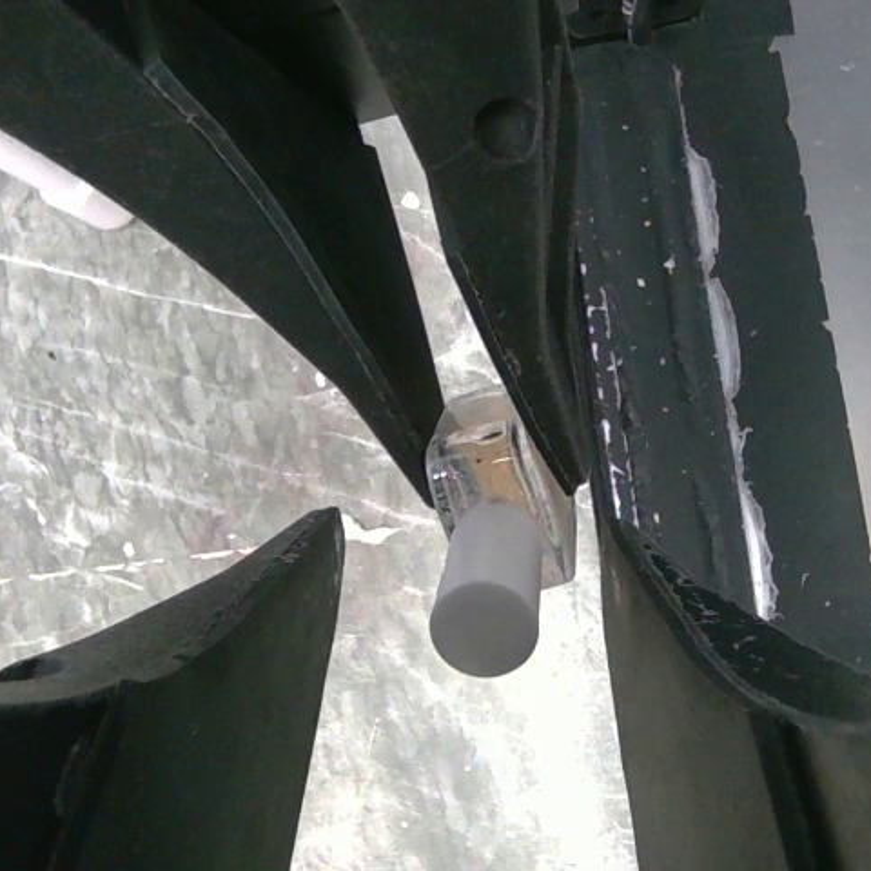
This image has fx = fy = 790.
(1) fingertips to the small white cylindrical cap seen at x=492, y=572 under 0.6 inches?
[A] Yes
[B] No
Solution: [B] No
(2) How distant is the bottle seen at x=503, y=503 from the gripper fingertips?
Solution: 1.2 centimetres
